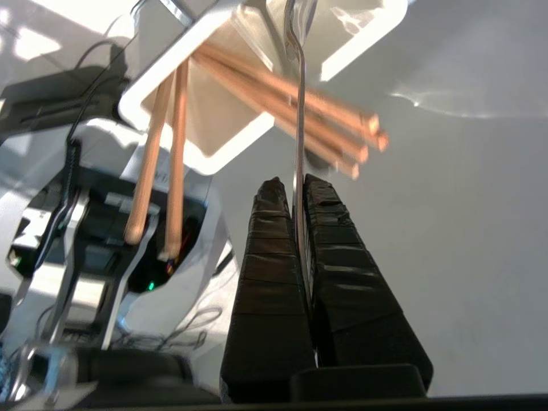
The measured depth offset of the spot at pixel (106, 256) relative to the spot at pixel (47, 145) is 19.3cm.
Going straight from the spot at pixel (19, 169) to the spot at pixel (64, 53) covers 26.9cm.
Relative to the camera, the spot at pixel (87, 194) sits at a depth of 67.8cm.
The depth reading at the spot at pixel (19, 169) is 57.5cm.
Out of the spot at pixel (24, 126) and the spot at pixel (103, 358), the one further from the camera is the spot at pixel (24, 126).
